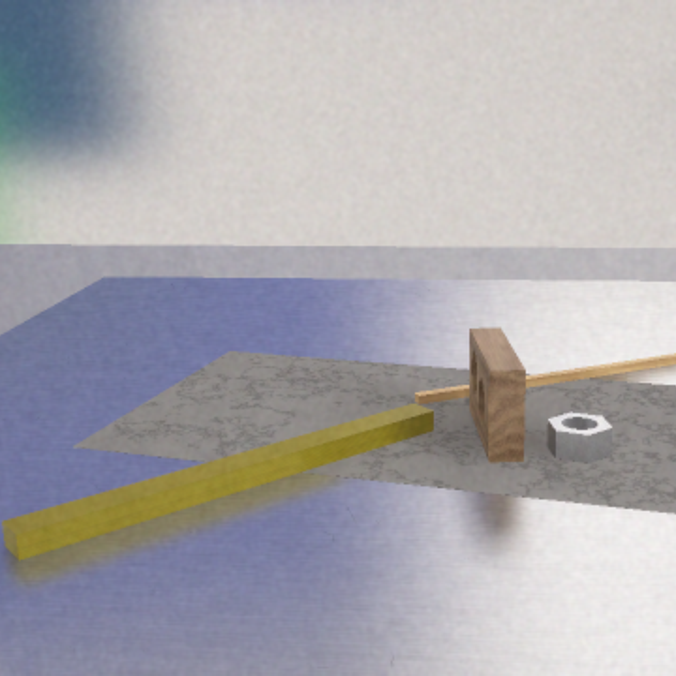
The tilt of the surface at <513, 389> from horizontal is 90 degrees.
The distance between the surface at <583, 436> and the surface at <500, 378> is 68 mm.
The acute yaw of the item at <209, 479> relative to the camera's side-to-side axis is 36 degrees.
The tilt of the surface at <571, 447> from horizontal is 90 degrees.
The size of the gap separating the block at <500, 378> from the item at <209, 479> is 31 mm.
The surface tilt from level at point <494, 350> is 0 degrees.
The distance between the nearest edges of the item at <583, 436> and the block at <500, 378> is 20 mm.
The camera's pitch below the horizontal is 15 degrees.
